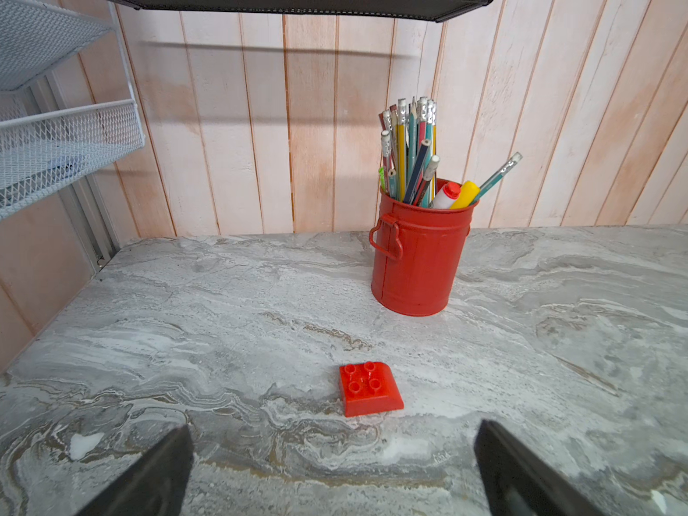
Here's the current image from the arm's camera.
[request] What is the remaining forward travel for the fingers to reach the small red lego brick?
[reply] 10.9 centimetres from the fingertips.
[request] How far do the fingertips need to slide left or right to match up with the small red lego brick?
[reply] 2.6 centimetres to the right or so.
